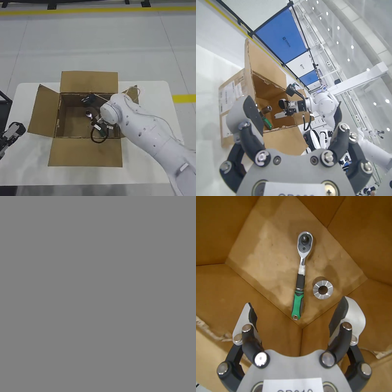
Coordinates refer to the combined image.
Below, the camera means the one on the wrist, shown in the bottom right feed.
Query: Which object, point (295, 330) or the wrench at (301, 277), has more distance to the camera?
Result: point (295, 330)
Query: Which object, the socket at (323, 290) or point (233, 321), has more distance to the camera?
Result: the socket at (323, 290)
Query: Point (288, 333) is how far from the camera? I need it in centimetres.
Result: 22.8 centimetres
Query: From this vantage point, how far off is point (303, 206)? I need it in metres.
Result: 0.163 metres
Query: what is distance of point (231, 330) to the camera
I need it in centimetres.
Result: 14.6 centimetres
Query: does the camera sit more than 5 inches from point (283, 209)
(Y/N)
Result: Y
